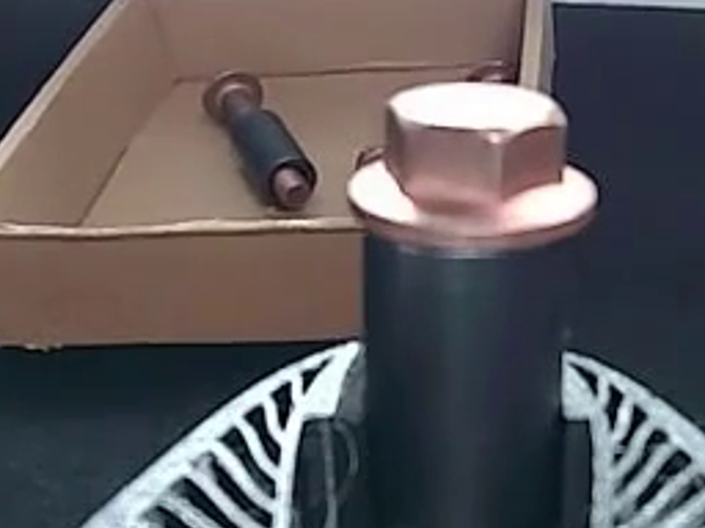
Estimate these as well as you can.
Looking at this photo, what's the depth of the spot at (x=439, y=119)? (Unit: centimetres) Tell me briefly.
Close to 11.3 cm.
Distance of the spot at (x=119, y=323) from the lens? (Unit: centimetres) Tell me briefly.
36.2 cm or so.
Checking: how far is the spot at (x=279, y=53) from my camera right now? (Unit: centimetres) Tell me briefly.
48.3 cm from the camera.
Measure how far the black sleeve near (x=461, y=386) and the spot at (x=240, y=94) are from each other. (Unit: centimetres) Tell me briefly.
35.9 cm
